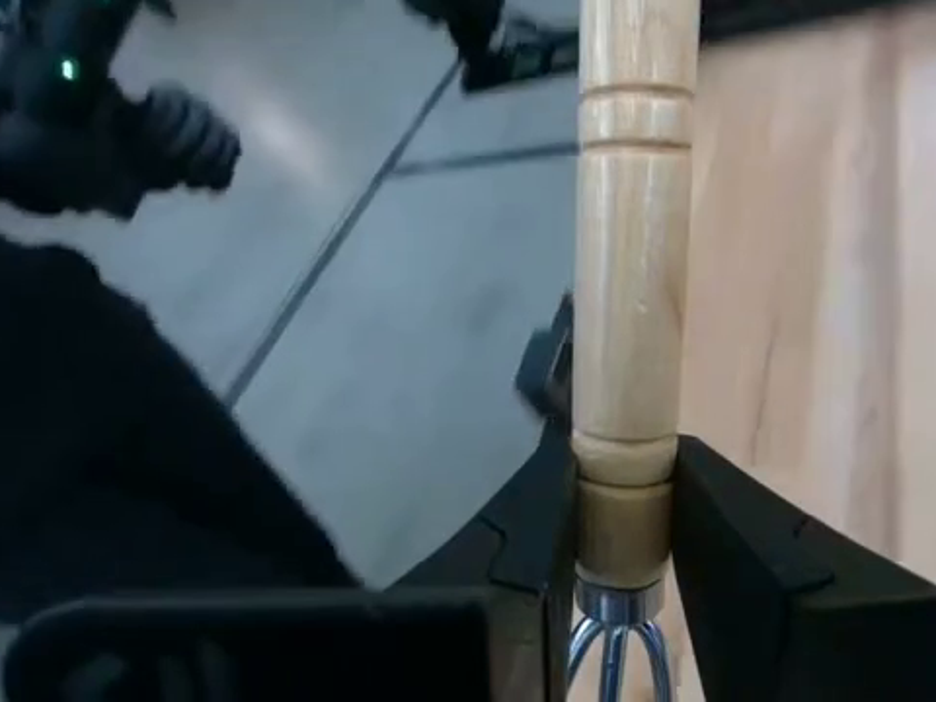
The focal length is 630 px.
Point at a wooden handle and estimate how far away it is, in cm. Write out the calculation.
Position in the image: (640, 32)
Opposite edges: (576, 290), (683, 294)
Span in the image = √((683 − 576)² + (294 − 290)²) = 107 px
Actual span ≈ 1.6 cm
Depth = focal length × actual span ÷ span in the image = 630 × 1.6 ÷ 107 = 9.4 cm
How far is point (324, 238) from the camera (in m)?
2.422
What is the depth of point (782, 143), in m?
0.497
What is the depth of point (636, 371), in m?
0.096
